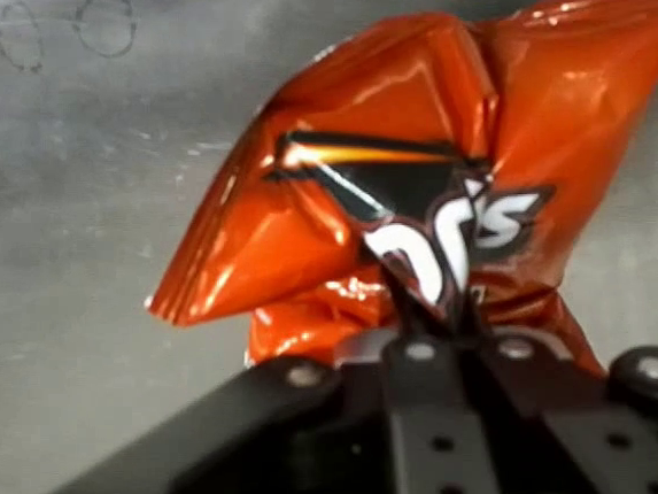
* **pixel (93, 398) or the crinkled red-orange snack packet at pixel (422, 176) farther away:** Pixel (93, 398)
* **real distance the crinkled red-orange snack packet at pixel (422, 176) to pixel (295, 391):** 4 centimeters
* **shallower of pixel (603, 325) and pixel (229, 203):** Pixel (229, 203)
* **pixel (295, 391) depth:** 12 centimeters
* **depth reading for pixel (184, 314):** 15 centimeters
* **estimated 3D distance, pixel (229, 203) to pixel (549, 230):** 6 centimeters
